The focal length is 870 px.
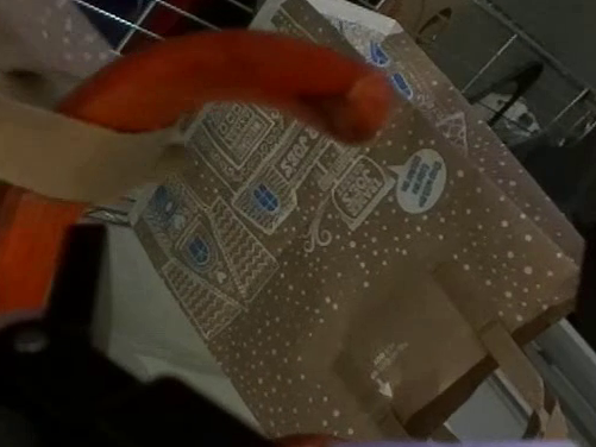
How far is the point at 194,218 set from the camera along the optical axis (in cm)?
83.6

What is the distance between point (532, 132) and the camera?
128.3cm

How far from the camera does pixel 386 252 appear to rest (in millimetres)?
735

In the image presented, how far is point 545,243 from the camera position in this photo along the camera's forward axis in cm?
67.7

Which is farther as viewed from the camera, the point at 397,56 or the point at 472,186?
the point at 397,56

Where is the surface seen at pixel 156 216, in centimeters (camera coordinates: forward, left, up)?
(86.0, 14.2, 0.7)

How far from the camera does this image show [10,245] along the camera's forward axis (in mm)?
164

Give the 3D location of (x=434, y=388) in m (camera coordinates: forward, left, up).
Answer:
(0.704, -0.104, -0.127)

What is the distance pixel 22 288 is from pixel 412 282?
1.895 ft

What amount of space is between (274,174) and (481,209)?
190 millimetres

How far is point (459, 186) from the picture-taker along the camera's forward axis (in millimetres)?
707

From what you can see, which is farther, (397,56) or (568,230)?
(397,56)

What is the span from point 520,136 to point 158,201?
1.998ft

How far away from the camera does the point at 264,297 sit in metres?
0.791

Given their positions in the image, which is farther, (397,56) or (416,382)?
(397,56)

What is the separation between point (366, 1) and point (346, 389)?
0.707 metres

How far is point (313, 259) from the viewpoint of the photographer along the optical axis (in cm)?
76.7
